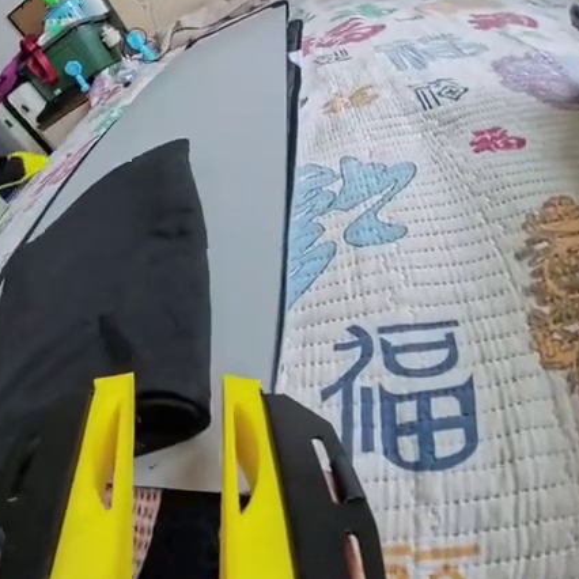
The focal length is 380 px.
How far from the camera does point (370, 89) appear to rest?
57.6 centimetres

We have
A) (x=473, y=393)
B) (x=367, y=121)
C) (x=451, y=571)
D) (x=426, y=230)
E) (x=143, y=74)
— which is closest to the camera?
(x=451, y=571)

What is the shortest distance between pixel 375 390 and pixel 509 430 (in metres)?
0.092

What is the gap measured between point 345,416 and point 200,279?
0.173 m

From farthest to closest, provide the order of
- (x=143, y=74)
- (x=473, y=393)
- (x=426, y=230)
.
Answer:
(x=143, y=74)
(x=426, y=230)
(x=473, y=393)

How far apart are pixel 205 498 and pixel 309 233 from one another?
0.260 meters

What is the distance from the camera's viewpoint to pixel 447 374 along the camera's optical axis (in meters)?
0.252

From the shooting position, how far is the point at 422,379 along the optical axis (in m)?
0.253

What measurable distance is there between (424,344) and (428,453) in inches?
3.15

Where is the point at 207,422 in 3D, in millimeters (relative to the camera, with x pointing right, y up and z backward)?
(-53, -88, -240)

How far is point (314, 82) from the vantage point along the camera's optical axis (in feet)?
2.175

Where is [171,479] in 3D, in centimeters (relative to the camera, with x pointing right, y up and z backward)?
(-7.5, -12.6, -22.4)

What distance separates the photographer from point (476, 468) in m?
0.202

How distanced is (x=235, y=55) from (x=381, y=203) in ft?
2.991

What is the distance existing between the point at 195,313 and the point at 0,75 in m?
3.135

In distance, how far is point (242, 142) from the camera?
0.552 m

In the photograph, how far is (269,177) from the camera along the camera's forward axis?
458 mm

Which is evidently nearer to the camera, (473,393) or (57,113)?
(473,393)

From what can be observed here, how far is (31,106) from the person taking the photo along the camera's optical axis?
7.608ft

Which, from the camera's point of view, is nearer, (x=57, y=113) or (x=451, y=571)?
(x=451, y=571)

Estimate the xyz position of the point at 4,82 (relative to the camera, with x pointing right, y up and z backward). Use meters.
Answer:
(-1.896, 1.701, -2.135)

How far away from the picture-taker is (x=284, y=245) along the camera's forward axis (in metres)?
0.375

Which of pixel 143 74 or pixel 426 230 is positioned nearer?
pixel 426 230
